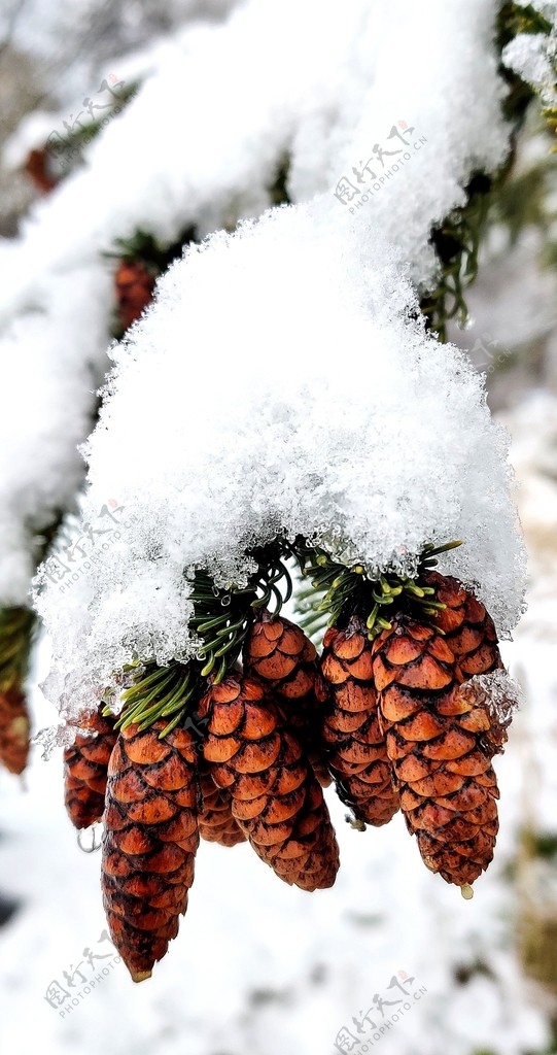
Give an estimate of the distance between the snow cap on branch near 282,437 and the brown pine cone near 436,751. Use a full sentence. In the real scene, the snow cap on branch near 282,437 and the brown pine cone near 436,751 are separated by 5.9 cm, point to point.
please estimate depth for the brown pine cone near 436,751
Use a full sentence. Seen from the camera, the brown pine cone near 436,751 lies at a depth of 13.8 cm.
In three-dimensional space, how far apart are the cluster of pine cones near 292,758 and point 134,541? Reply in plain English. Straight-line distance, the cluster of pine cones near 292,758 to point 134,541: 4.7 cm.
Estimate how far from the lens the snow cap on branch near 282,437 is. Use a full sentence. In camera coordinates, the snow cap on branch near 282,437 has a depth of 15.1 cm.
